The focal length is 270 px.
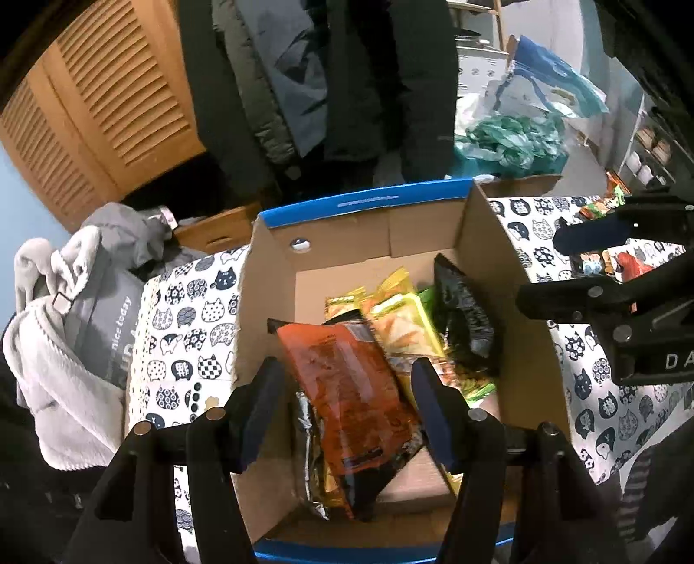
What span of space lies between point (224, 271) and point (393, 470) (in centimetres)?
34.5

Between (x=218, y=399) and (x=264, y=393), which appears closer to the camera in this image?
(x=264, y=393)

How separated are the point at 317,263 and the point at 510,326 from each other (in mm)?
235

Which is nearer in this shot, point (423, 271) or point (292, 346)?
point (292, 346)

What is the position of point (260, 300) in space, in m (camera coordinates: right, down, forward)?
(-0.077, 0.007, 0.235)

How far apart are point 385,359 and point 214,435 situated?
142 millimetres

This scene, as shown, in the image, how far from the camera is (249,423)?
0.07m

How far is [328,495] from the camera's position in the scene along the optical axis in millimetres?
182

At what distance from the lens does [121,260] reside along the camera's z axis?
1.618 ft

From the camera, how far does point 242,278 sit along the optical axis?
0.21 m

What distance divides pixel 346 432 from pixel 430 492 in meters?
0.13

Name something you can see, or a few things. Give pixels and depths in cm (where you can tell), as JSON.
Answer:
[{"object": "pale towel", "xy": [69, 390]}, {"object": "orange snack bag", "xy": [347, 368], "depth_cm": 17.7}, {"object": "black bag", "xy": [464, 316], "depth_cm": 21.0}, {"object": "yellow bag", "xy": [403, 321], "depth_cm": 18.4}, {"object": "open cardboard box", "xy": [368, 201], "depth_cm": 25.0}]

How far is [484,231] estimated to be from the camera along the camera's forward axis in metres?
0.23

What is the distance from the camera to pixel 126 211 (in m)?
0.51

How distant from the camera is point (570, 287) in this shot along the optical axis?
8.2 cm

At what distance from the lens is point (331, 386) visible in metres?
0.17

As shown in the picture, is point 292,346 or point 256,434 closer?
point 256,434

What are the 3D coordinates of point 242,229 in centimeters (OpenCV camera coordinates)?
(-31.0, -19.2, 74.9)
